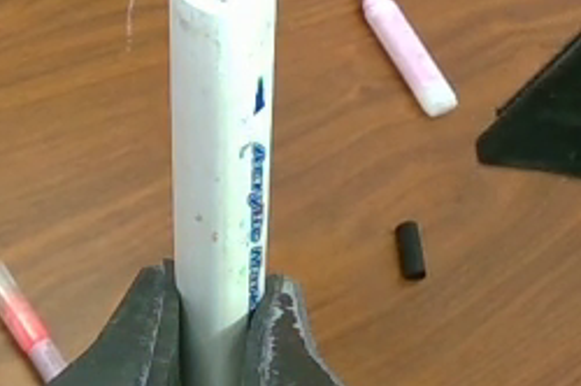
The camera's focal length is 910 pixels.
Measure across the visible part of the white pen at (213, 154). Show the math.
Actual size ≈ 1.2 cm
Edge pixels: (173, 154), (268, 154)
Size in the image = 268 - 173 = 95 px
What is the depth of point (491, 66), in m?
0.602
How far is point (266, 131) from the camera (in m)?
0.113
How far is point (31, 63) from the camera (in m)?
0.450
